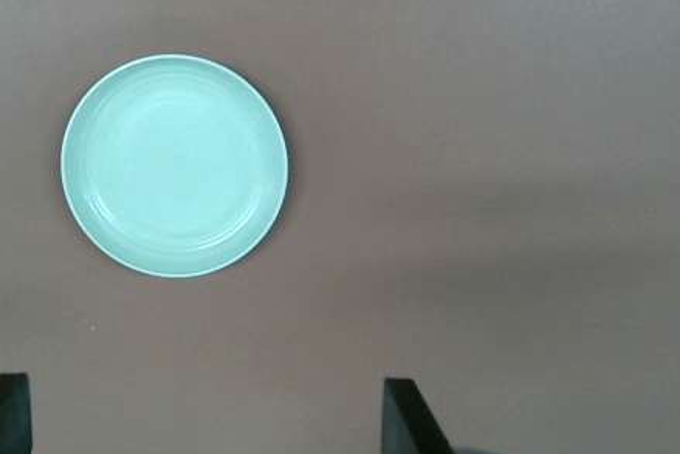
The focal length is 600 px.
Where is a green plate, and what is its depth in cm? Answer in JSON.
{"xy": [174, 166], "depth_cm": 54.5}
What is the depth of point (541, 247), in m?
0.566
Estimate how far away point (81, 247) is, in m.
0.566
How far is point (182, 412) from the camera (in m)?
0.597
